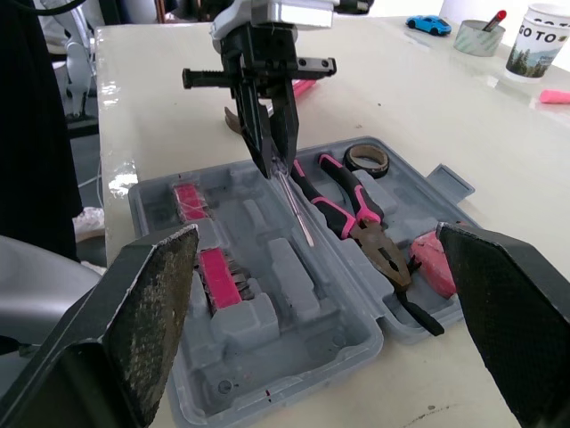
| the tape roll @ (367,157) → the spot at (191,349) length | 24.7 cm |
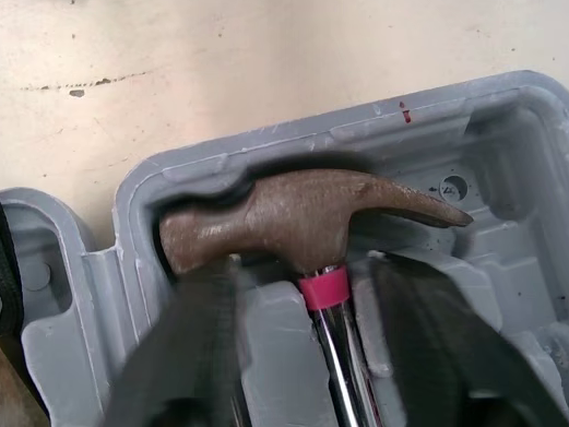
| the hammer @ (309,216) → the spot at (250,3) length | 7.0 cm |
